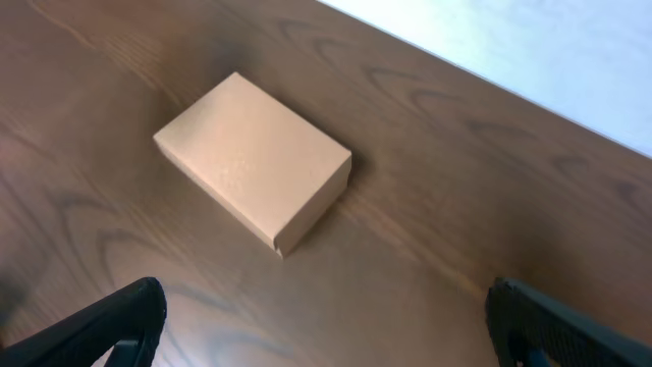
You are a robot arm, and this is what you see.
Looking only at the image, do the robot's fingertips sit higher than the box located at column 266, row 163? No.
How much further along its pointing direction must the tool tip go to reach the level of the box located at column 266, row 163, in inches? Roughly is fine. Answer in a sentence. The approach-axis offset between the TCP and the box located at column 266, row 163 is 11 inches.
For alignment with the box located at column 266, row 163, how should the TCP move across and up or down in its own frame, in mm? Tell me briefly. It's 66 millimetres to the left and 66 millimetres down.
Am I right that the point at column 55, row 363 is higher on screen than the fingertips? No.
